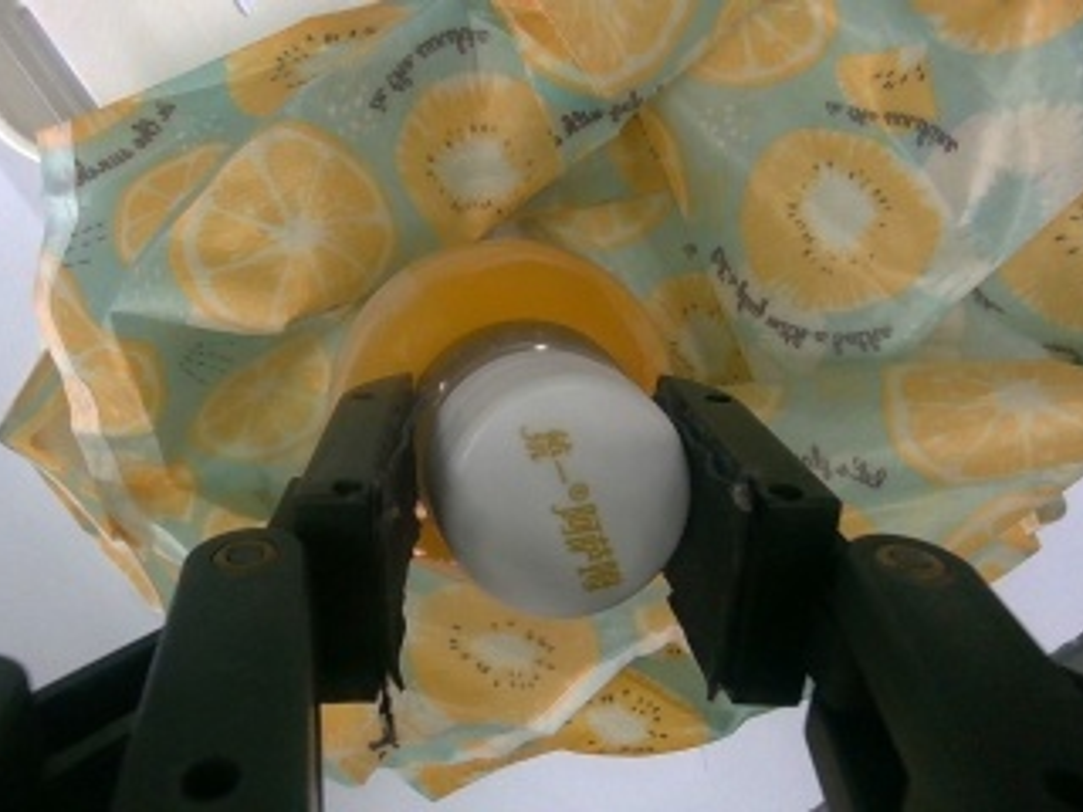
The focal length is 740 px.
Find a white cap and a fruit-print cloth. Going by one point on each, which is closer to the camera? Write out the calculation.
White cap: pixel (556, 475), depth ≈ 8.8 cm
Fruit-print cloth: pixel (847, 174), depth ≈ 17.8 cm
Compare the depths: 8.8 < 17.8
Closer to the camera: white cap
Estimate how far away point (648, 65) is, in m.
0.174
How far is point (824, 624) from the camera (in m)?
0.076
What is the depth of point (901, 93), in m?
0.179
